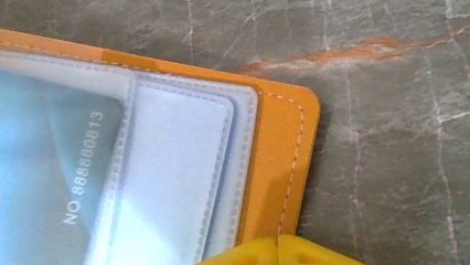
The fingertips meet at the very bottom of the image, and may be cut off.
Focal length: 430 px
Is it an upward or downward move in the gripper's image to point at the wallet near (91, 169)? Use a full sentence. Aiming the end effector at the wallet near (91, 169) requires, in the camera image, a move up.
If I wanted my jaws lined up with the wallet near (91, 169), how far would I slide sideways? Use a full sentence. Laterally, the wallet near (91, 169) lies away from the gripper tips by 43mm left.
Give me the range from the camera to the wallet near (91, 169). Use a full sentence. The distance from the camera to the wallet near (91, 169) is 98mm.
